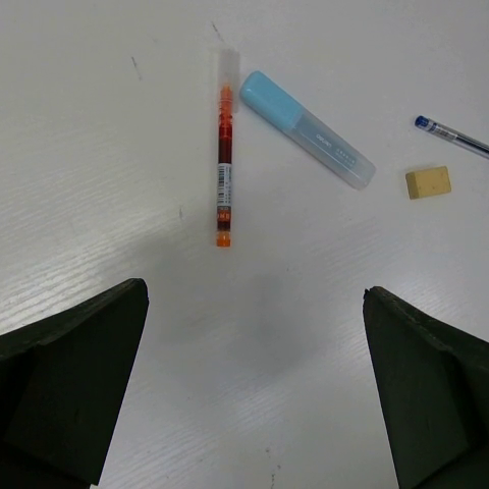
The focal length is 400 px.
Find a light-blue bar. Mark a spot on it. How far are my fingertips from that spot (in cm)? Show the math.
Where the fingertips would meet: pixel (252, 293), depth ≈ 14.9 cm
Light-blue bar: pixel (304, 129), depth ≈ 29.0 cm
Forward = object depth - fingertip depth = 29.0 - 14.9 = 14.1 cm
Right of the fingertips ≈ 3.1 cm
Down from the fingertips ≈ -10.2 cm
Distance = √(forward² + right² + down²) = √(14.1² + 3.1² + (-10.2)²) = 17.7 cm
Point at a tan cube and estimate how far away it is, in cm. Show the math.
Position in the image: (428, 182)
Opposite edges: (408, 187), (449, 178)
Span in pixels = √((449 - 408)² + (187 - 178)²) = 42 px
Actual span ≈ 3.6 cm
Depth = focal length × actual span / span in pixels = 400 × 3.6 / 42 = 34.3 cm
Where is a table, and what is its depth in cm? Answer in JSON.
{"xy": [65, 153], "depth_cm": 25.5}
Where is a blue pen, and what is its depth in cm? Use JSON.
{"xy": [482, 151], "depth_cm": 34.6}
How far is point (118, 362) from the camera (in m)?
0.12
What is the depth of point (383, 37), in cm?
32.4
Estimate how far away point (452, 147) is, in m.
0.34
